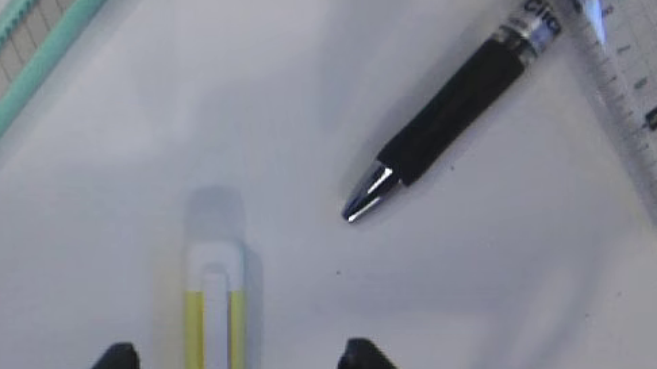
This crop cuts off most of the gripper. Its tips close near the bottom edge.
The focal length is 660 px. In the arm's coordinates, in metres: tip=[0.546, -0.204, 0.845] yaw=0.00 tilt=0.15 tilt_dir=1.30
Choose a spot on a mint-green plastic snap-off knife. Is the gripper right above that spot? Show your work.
Mint-green plastic snap-off knife: pixel (30, 38)
Where the gripper would land: (225, 281)
Offset right in the picture: about -0.044 m
Offset up in the picture: about 0.056 m
Picture right, in the arm's axes = (cos(yaw), sin(yaw)) = (cos(0.00), sin(0.00)) = (1.000, 0.000)
Picture up, in the arm's axes = (-sin(yaw), cos(yaw)) = (0.000, 1.000)
Move = offset right * picture right + offset up * picture up = -0.044 * (1.000, 0.000) + 0.056 * (0.000, 1.000) = (-0.044, 0.056) m
Goal = tip + move = (0.546, -0.204) + (-0.044, 0.056) = (0.502, -0.148) m
Distance to move = sqrt((-0.044)^2 + 0.056^2) = 0.071 m
Lined up (within 0.02 m)? 0.071 >= 0.02, so no
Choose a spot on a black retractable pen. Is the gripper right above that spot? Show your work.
Black retractable pen: pixel (450, 119)
Where the gripper would land: (225, 281)
Offset right in the picture: about 0.054 m
Offset up in the picture: about 0.038 m
Picture right, in the arm's axes = (cos(yaw), sin(yaw)) = (cos(0.00), sin(0.00)) = (1.000, 0.000)
Picture up, in the arm's axes = (-sin(yaw), cos(yaw)) = (0.000, 1.000)
Move = offset right * picture right + offset up * picture up = 0.054 * (1.000, 0.000) + 0.038 * (0.000, 1.000) = (0.054, 0.038) m
Goal = tip + move = (0.546, -0.204) + (0.054, 0.038) = (0.600, -0.166) m
Distance to move = sqrt(0.054^2 + 0.038^2) = 0.066 m
Lined up (within 0.02 m)? 0.066 >= 0.02, so no
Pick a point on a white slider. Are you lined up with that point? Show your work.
White slider: pixel (216, 342)
Where the gripper would land: (225, 281)
Offset right in the picture: about -0.002 m
Offset up in the picture: about -0.015 m
Picture right, in the arm's axes = (cos(yaw), sin(yaw)) = (cos(0.00), sin(0.00)) = (1.000, 0.000)
Picture up, in the arm's axes = (-sin(yaw), cos(yaw)) = (0.000, 1.000)
Move = offset right * picture right + offset up * picture up = -0.002 * (1.000, 0.000) + (-0.015) * (0.000, 1.000) = (-0.002, -0.015) m
Goal = tip + move = (0.546, -0.204) + (-0.002, -0.015) = (0.544, -0.219) m
Distance to move = sqrt((-0.002)^2 + (-0.015)^2) = 0.015 m
Lined up (within 0.02 m)? 0.015 < 0.02, so yes
